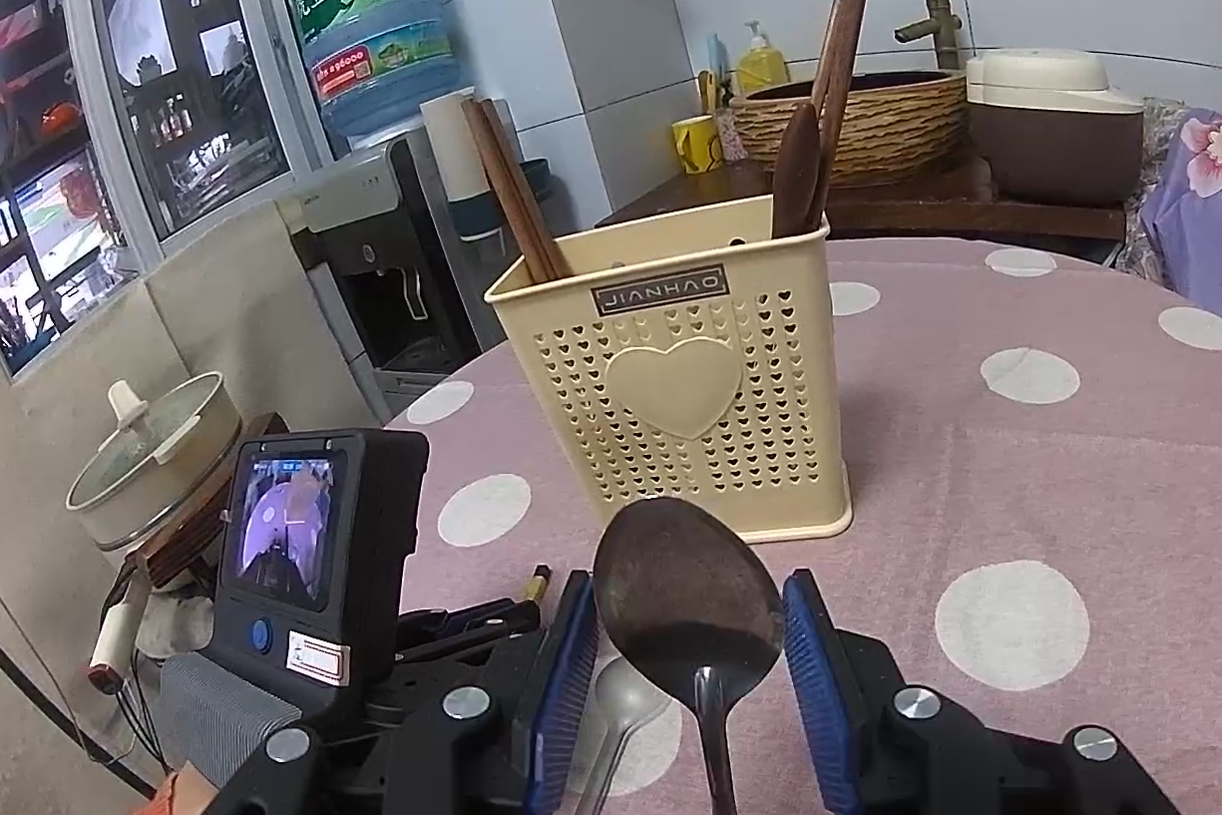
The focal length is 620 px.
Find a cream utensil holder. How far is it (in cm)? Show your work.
Location: (680, 361)
Edges: (534, 389), (834, 363)
Span in the image = √((834 − 534)² + (389 − 363)²) = 301 px
True span ≈ 13.0 cm
Distance = focal length × true span ÷ span in the image = 620 × 13.0 ÷ 301 = 26.8 cm
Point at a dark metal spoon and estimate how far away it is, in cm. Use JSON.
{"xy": [691, 609], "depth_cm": 11.0}
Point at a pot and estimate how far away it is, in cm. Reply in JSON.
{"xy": [166, 447], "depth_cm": 47.8}
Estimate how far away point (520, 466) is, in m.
0.419
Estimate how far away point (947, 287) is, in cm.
49.0
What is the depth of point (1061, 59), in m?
0.500
